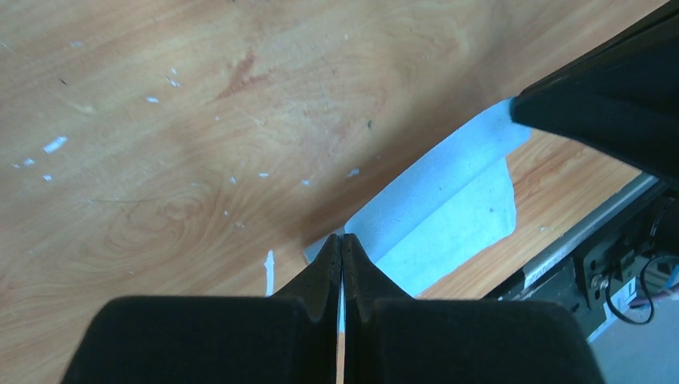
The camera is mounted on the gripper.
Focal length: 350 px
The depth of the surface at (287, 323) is 0.033 m.
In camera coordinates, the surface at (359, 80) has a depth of 0.170 m.
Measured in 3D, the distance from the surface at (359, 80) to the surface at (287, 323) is 0.153 m.
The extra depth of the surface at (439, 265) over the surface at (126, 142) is 0.084 m.
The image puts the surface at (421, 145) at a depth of 0.194 m.
